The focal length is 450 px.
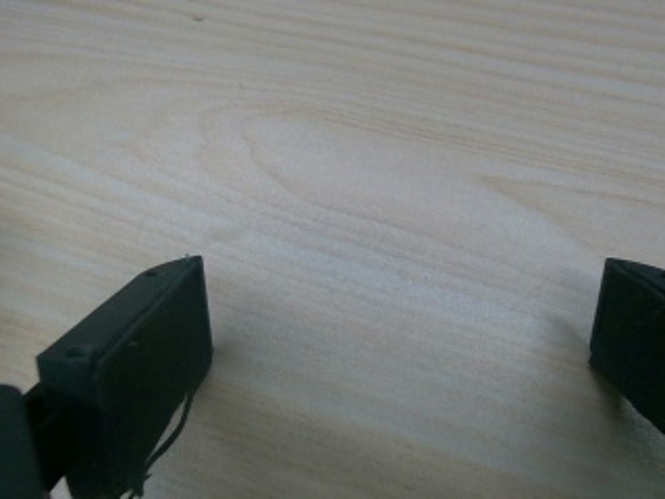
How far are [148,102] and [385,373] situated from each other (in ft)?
0.350

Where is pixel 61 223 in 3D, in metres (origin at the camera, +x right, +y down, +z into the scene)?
(-0.070, -0.007, 0.121)

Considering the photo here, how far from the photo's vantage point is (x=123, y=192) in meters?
0.124

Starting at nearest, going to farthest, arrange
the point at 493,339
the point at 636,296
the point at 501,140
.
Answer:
the point at 636,296 < the point at 493,339 < the point at 501,140

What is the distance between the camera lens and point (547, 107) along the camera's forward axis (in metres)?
0.132

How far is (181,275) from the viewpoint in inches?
3.06

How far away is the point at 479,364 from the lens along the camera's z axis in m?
0.097

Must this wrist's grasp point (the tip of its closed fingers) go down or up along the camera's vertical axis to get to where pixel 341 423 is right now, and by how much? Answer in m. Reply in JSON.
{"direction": "down", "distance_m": 0.029}

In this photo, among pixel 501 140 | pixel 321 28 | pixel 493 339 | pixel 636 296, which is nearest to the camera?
pixel 636 296

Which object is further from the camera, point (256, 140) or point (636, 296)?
point (256, 140)

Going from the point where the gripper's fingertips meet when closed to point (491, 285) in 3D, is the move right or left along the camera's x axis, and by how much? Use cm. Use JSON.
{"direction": "right", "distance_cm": 2.2}

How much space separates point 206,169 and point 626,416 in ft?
0.384

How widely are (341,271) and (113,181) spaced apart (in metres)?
0.068

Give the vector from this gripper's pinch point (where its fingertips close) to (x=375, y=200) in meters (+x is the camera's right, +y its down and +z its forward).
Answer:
(-0.005, -0.019, 0.007)

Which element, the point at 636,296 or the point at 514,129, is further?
the point at 514,129

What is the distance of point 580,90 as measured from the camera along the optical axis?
0.134 meters

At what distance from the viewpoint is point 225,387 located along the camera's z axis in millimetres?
98

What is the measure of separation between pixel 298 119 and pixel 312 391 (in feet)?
0.257

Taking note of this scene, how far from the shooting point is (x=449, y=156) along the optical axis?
0.408 ft

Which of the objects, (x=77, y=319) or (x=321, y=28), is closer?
(x=77, y=319)

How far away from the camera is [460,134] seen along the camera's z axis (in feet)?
0.420

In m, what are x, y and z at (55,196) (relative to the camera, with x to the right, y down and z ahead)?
(-0.074, -0.014, 0.125)

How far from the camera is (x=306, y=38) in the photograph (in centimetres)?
15.1

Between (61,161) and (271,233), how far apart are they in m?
0.066

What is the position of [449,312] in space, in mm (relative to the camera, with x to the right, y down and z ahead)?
(27, 15, 103)

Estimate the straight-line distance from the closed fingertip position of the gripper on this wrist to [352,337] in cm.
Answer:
2.0

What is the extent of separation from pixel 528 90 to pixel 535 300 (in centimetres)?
7.0
